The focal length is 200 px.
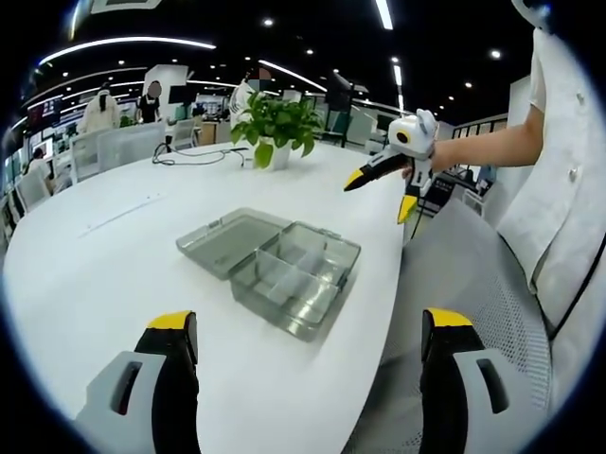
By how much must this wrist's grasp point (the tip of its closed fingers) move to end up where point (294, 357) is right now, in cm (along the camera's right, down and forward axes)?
(-1.8, 7.8, 5.8)

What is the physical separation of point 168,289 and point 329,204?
0.429 metres

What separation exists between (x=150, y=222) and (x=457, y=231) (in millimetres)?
580

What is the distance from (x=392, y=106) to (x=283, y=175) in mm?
5443

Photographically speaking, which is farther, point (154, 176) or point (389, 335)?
point (154, 176)

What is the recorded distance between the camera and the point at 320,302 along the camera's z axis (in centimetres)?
22.8

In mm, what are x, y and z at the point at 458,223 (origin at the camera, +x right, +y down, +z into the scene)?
(258, -4, 270)

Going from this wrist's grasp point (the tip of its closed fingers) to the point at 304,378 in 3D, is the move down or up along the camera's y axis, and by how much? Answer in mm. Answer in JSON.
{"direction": "down", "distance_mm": 92}

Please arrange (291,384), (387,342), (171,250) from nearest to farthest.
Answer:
1. (291,384)
2. (387,342)
3. (171,250)

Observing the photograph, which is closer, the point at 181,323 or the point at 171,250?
the point at 181,323

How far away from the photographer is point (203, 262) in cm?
23.0

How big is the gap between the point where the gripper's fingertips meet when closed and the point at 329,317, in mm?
126

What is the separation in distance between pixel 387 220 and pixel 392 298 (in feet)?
0.924

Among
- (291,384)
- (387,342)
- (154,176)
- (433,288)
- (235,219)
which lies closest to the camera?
(291,384)

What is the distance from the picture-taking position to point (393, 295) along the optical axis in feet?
0.888

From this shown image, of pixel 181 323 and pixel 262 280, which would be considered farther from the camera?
pixel 262 280

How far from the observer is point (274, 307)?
18.3cm

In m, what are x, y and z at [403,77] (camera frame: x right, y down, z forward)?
(2.250, -3.490, 3.292)

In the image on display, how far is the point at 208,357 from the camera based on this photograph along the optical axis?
0.152 meters

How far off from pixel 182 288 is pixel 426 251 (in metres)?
0.398

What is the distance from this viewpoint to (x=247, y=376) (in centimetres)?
14.5

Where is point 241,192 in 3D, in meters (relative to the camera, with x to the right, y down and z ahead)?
(-0.176, -0.090, 0.511)

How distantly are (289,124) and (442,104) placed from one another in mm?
5650

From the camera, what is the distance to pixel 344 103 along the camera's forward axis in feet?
5.979

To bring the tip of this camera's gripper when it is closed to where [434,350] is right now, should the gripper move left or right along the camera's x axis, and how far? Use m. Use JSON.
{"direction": "right", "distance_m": 0.051}

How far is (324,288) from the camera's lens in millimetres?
213

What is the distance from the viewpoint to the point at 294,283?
23.3 centimetres
